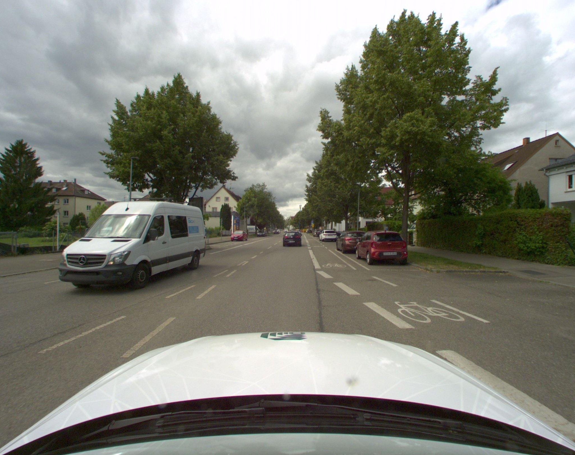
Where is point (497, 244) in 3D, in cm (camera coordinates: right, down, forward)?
(972, 81, 1302)

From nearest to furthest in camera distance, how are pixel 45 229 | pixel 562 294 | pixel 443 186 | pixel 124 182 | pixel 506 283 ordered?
1. pixel 562 294
2. pixel 506 283
3. pixel 443 186
4. pixel 124 182
5. pixel 45 229

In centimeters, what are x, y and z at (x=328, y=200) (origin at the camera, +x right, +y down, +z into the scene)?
(466, -311, 3197)

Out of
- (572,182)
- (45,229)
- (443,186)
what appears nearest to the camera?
(443,186)

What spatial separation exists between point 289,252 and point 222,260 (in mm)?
5523

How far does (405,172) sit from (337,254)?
6.16 meters

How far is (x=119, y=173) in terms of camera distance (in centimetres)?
1844

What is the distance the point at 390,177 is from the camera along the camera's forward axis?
18852mm

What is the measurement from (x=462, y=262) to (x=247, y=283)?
920 cm

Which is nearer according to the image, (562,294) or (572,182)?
(562,294)

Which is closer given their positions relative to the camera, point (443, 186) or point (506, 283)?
point (506, 283)

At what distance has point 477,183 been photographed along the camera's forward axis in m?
16.1

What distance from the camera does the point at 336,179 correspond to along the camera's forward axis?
111ft

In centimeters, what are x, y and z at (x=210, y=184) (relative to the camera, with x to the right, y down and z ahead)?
(-663, -365, 2308)

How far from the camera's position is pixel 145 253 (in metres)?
7.65

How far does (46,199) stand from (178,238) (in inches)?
2560

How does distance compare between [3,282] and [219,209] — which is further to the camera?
[219,209]

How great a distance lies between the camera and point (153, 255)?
7.96 meters

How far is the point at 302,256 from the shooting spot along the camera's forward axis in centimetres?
1594

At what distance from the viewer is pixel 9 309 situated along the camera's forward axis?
17.6ft

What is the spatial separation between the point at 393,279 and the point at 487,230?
27.9ft

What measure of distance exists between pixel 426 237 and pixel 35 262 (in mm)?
22961

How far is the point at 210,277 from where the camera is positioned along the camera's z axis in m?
8.99
